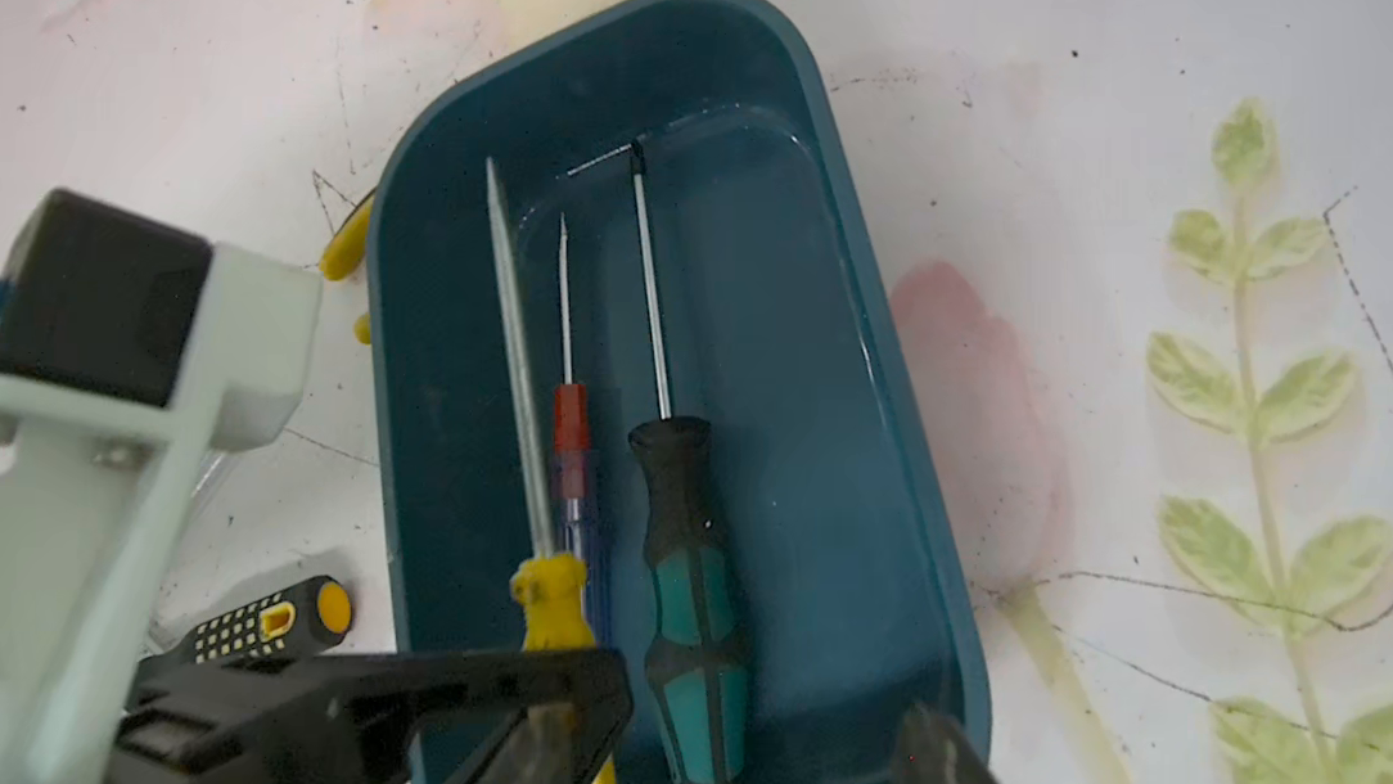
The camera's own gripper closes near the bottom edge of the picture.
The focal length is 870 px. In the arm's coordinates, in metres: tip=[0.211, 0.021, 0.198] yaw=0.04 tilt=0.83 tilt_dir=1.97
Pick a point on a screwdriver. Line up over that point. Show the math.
Screwdriver: pixel (697, 663)
Going straight down, the gripper lands at: (946, 642)
Gap right in the picture ≈ -0.069 m
Gap up in the picture ≈ -0.006 m
Picture right, in the arm's axes = (cos(yaw), sin(yaw)) = (cos(0.04), sin(0.04)) = (0.999, 0.040)
Picture up, in the arm's axes = (-sin(yaw), cos(yaw)) = (-0.040, 0.999)
Move = gap right * picture right + gap up * picture up = -0.069 * (0.999, 0.040) + (-0.006) * (-0.040, 0.999) = (-0.069, -0.009) m
New position = tip + move = (0.211, 0.021) + (-0.069, -0.009) = (0.142, 0.012) m
Length of the move = sqrt((-0.069)^2 + (-0.009)^2) = 0.070 m
Lined up to begin with (within 0.02 m)? 0.070 >= 0.02, so no
